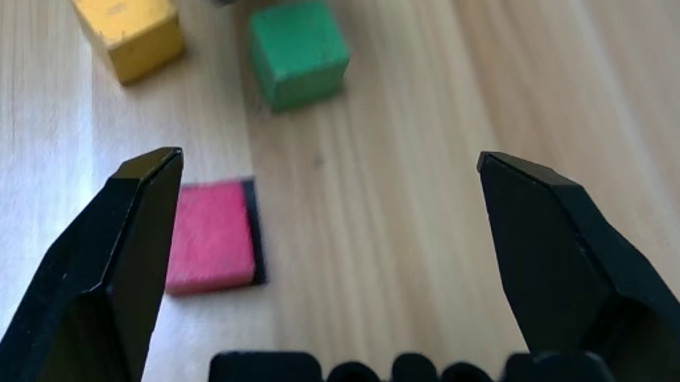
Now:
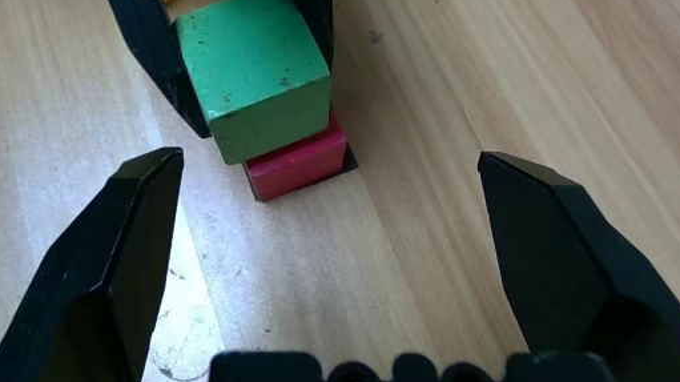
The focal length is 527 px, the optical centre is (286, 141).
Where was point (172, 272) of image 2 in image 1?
hidden
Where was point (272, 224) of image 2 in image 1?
[170, 318]
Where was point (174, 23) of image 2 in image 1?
moved
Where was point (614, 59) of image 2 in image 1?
hidden
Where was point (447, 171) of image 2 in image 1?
[348, 305]
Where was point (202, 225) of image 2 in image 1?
hidden
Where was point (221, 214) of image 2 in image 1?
hidden
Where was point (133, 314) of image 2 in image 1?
on the gripper
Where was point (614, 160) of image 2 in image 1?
[502, 332]
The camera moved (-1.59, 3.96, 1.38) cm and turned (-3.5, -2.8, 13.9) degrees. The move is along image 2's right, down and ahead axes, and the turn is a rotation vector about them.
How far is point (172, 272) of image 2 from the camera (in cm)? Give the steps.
Same point in image 1: hidden, so can't triangulate
Depth by eye ≈ 23.3 cm
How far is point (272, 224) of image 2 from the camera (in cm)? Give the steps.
Same point in image 1: (170, 318)
Lens distortion: small
With the camera's turn undone = (170, 318) rotated by (3.5, 2.8, -13.9) degrees = (239, 301)
Disparity in y = 301 − 224 = 77 px
Pixels from centre = 301 − 141 = 160 px
Depth = (focal length × move down − pixels from centre × move ahead) ÷ disparity = (527 × 3.96 − 160 × 1.38) ÷ 77 = (2086.92 − 220.8) ÷ 77 = 1866.12 ÷ 77 = 24.2 cm
